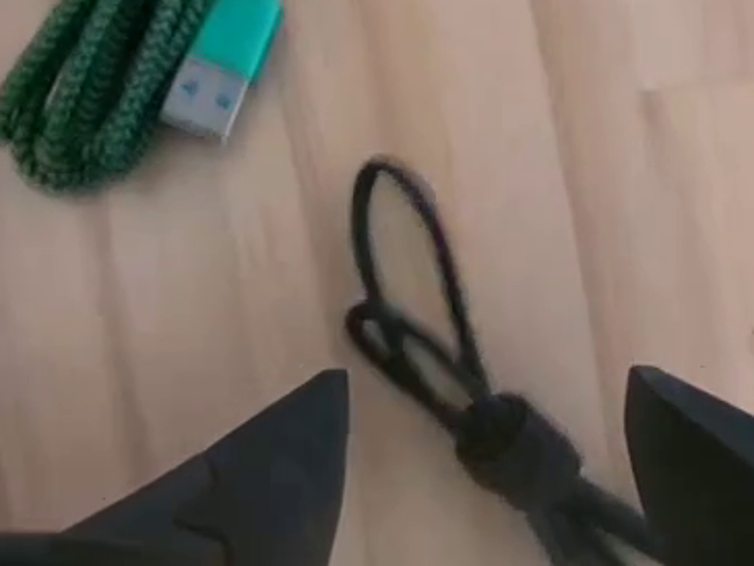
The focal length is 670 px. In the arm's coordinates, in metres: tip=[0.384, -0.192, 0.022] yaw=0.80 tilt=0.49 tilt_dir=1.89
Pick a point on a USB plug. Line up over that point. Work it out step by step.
USB plug: pixel (222, 73)
Spot straight below the gripper: (449, 382)
Gap right in the image ≈ -0.045 m
Gap up in the image ≈ 0.057 m
Image right, in the arm's axes = (cos(yaw), sin(yaw)) = (cos(0.80), sin(0.80)) = (0.697, 0.717)
Image up, in the arm's axes = (-sin(yaw), cos(yaw)) = (-0.717, 0.697)
Move = gap right · image right + gap up · image up = -0.045 · (0.697, 0.717) + 0.057 · (-0.717, 0.697) = (-0.072, 0.007) m
New position = tip + move = (0.384, -0.192) + (-0.072, 0.007) = (0.312, -0.185) m
Distance to move = √((-0.072)² + 0.007²) = 0.072 m
Already lined up (within 0.02 m)? 0.072 ≥ 0.02, so no
